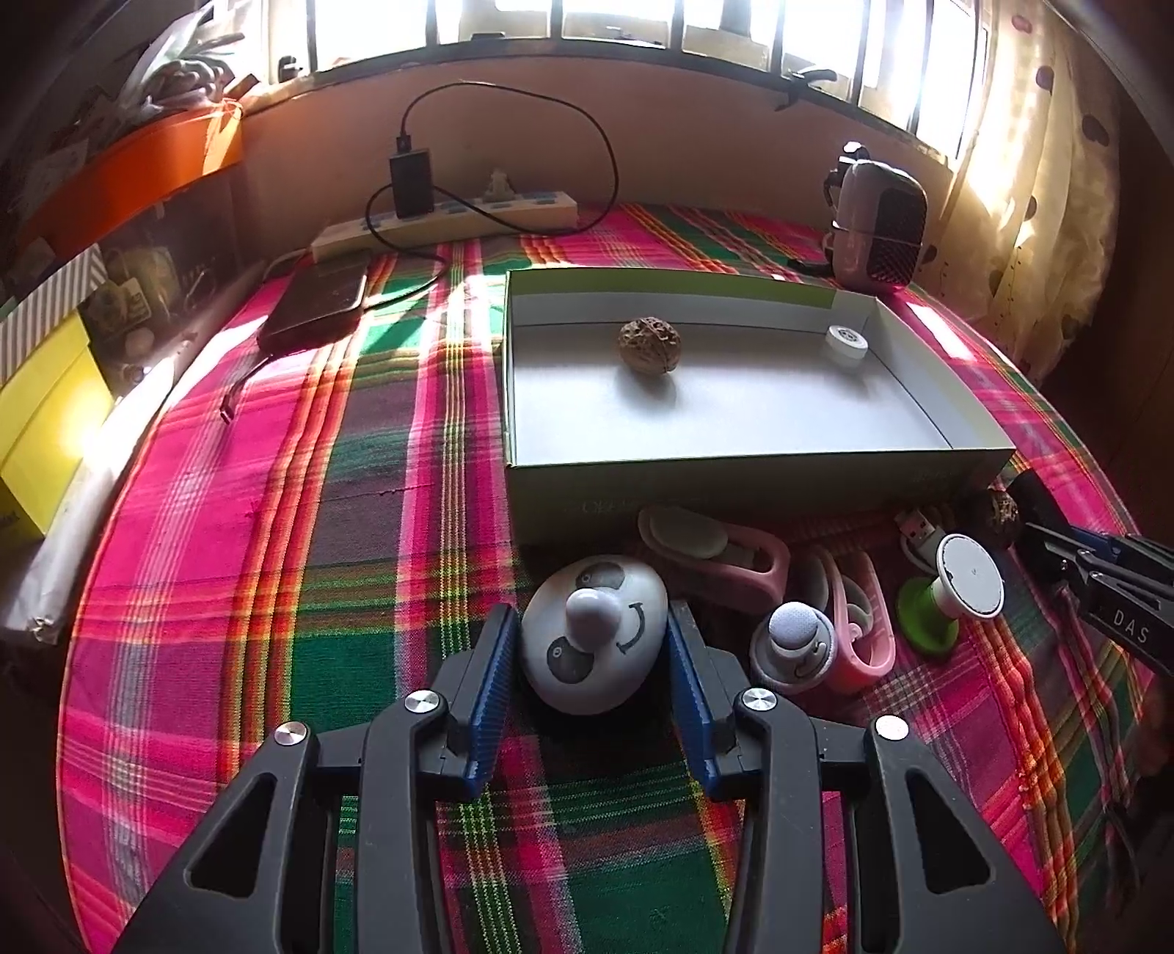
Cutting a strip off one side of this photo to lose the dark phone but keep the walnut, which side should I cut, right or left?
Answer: Left.
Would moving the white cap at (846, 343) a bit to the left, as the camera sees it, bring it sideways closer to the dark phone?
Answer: Yes.
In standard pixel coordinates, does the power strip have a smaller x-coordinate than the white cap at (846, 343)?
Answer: Yes.
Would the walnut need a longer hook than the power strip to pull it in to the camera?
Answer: No.
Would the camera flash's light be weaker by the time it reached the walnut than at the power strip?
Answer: No.
